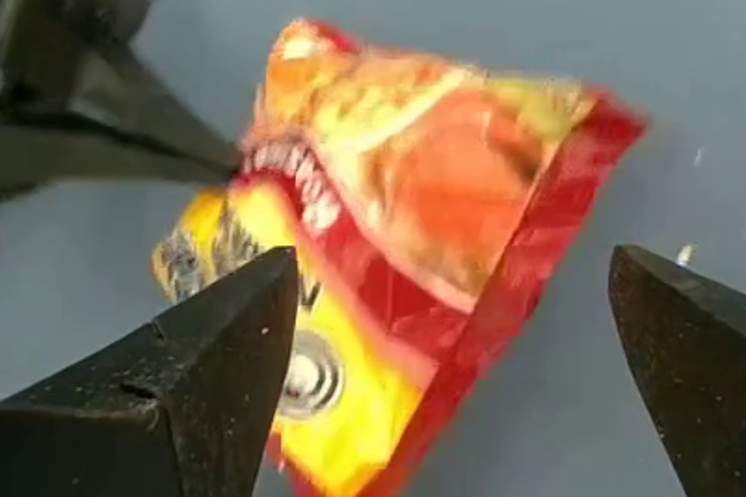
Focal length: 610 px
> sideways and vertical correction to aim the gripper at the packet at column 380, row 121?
Left by 1.9 centimeters and up by 1.1 centimeters.
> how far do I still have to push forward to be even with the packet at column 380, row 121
About 6.2 centimeters.
